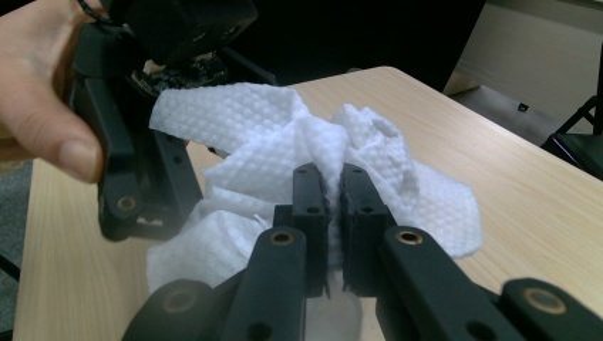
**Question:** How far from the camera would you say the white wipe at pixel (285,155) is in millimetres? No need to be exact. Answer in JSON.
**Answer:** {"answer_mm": 98}

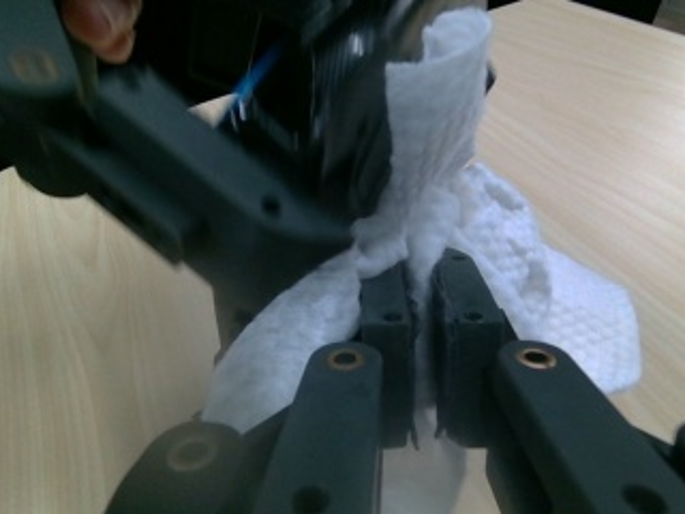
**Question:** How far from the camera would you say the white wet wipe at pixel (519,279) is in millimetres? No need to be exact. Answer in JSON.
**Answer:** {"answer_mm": 105}

